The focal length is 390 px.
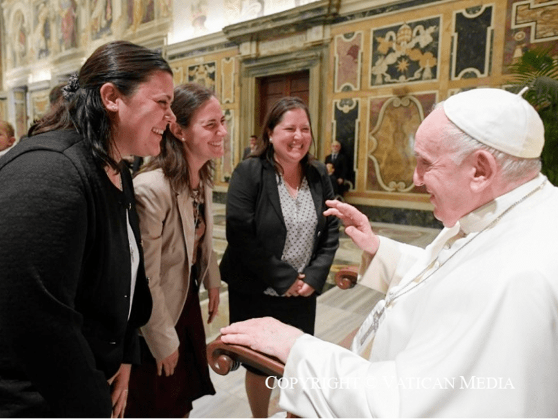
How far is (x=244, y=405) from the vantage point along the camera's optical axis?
2.35 metres

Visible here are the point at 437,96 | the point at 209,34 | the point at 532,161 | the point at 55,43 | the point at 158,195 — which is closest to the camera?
the point at 532,161

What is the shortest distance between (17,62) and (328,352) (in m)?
19.7

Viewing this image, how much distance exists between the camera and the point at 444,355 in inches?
37.0

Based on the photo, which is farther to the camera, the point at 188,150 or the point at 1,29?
the point at 1,29

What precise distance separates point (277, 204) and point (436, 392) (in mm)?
1344

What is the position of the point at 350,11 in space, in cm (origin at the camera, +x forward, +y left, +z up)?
(815, -147, 405)

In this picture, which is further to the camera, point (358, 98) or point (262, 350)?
point (358, 98)

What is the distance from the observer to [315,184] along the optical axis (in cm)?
231

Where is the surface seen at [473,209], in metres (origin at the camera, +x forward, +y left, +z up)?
(1.20, -0.58, 0.00)

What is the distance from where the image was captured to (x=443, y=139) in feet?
3.87

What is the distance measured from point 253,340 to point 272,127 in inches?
52.7

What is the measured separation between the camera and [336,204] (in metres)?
1.82

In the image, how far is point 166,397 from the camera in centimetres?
178

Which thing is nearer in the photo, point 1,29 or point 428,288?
point 428,288

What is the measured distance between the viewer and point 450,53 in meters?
7.21

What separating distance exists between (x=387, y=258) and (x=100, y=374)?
120 centimetres

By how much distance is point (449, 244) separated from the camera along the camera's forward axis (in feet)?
4.53

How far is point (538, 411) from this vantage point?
90cm

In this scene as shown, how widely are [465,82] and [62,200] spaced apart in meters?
7.58

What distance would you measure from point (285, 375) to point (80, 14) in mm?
14671

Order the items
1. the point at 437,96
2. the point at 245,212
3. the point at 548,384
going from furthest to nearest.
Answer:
the point at 437,96
the point at 245,212
the point at 548,384

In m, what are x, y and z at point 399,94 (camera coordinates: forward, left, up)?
(7.70, -2.32, 2.21)
